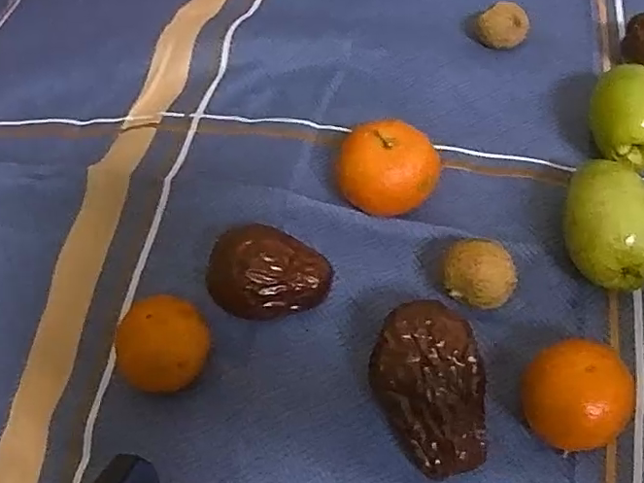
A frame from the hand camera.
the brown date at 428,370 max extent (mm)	55
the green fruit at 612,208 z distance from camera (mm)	192
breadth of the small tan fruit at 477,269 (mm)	25
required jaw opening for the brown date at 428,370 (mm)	34
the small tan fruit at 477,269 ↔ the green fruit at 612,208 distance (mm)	51
